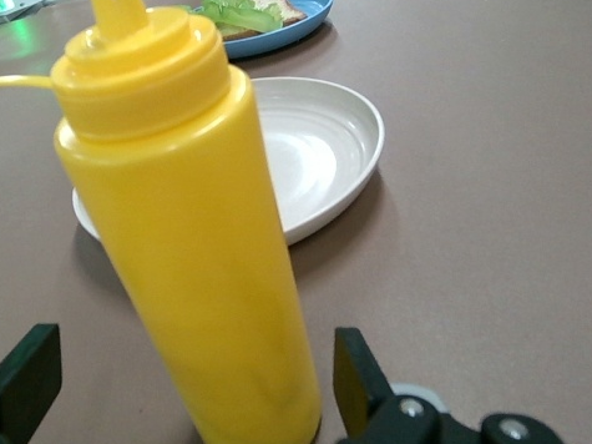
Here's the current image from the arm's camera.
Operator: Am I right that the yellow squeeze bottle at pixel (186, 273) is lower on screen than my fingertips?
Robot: No
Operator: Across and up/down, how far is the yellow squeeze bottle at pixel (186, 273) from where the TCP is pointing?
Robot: Left 0.0 centimetres / up 4.0 centimetres
